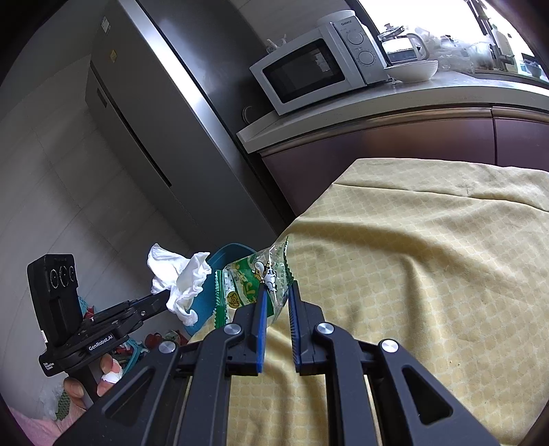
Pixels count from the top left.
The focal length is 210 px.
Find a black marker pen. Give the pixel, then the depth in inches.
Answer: not visible
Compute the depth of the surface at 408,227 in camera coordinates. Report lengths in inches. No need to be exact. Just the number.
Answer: 7
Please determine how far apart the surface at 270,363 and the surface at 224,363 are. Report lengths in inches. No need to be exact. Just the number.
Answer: 5
